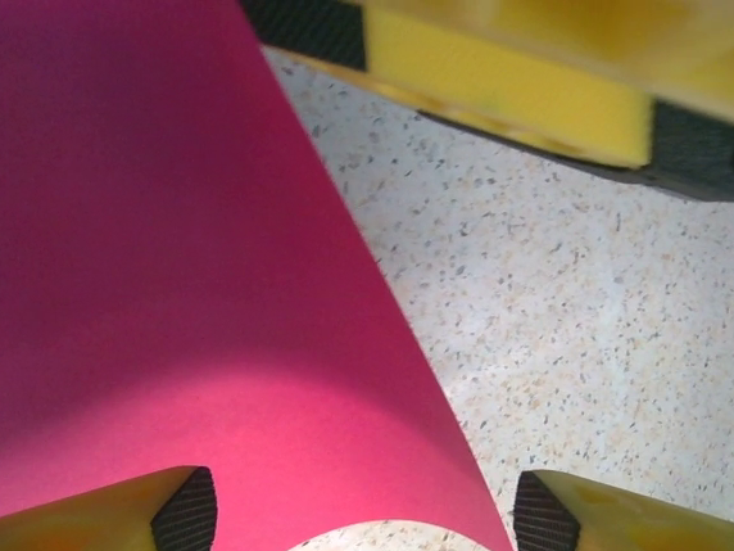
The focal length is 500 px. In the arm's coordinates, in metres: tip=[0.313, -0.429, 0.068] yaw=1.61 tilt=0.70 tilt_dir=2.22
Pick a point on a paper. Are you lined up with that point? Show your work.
Paper: at (171, 298)
Going straight down, the gripper lands at: (258, 418)
Offset right in the picture: about -0.022 m
Offset up in the picture: about 0.034 m
Picture right, in the arm's axes = (cos(yaw), sin(yaw)) = (cos(1.61), sin(1.61)) = (-0.039, 0.999)
Picture up, in the arm's axes = (-sin(yaw), cos(yaw)) = (-0.999, -0.039)
Move = offset right * picture right + offset up * picture up = -0.022 * (-0.039, 0.999) + 0.034 * (-0.999, -0.039) = (-0.033, -0.023) m
Target = tip + move = (0.313, -0.429) + (-0.033, -0.023) = (0.280, -0.452) m
Distance to move = sqrt((-0.033)^2 + (-0.023)^2) = 0.040 m
Lined up (within 0.02 m)? 0.040 >= 0.02, so no
